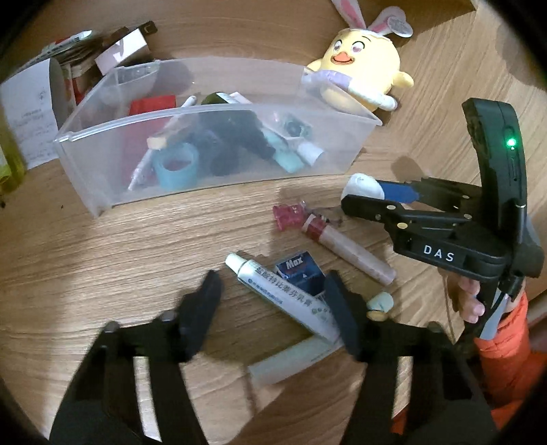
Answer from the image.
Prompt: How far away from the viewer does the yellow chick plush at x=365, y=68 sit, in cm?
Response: Somewhere near 24.5 cm.

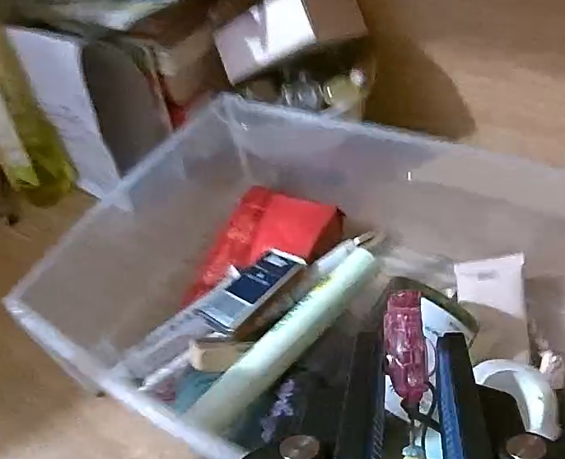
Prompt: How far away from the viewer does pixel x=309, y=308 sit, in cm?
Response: Somewhere near 20.7 cm.

